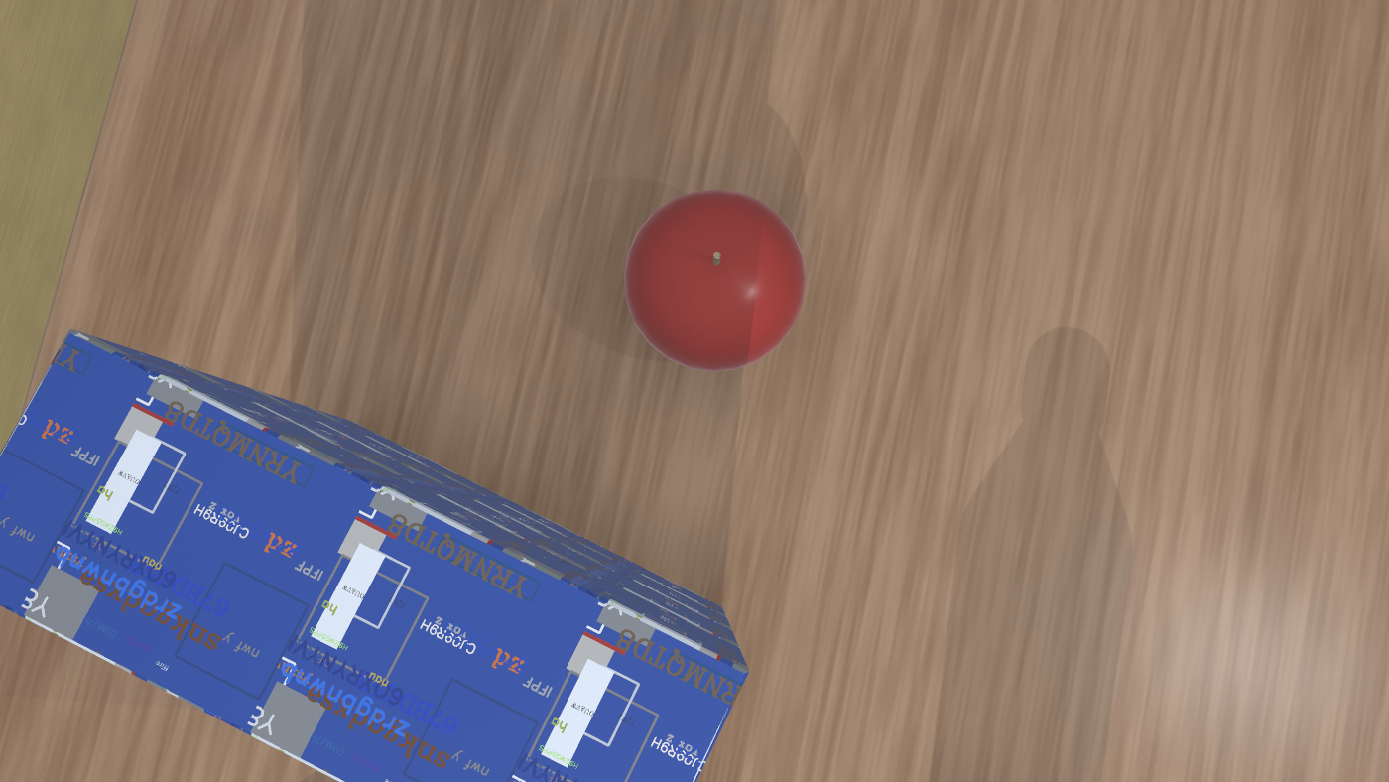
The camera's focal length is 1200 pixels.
How far away from the viewer does the point at <710, 773> sit?
[A] 21.2 centimetres
[B] 46.0 centimetres
[C] 9.8 centimetres
[D] 4.5 centimetres
B

Work out how far the box located at <343, 588> is from the camera's viewpoint.
[A] 25.1 centimetres
[B] 42.0 centimetres
[C] 70.2 centimetres
A

quick check: the point at <627, 269> or the point at <362, 724> closer to cam?
[A] the point at <627, 269>
[B] the point at <362, 724>
B

How far from the camera would you say the point at <196, 531> is?
[A] 12.6 centimetres
[B] 25.2 centimetres
B

Any idea how far the point at <196, 531> is from the box located at <343, 588>?
[A] 3.4 centimetres
[B] 7.6 centimetres
[C] 2.2 centimetres
[D] 5.0 centimetres
A

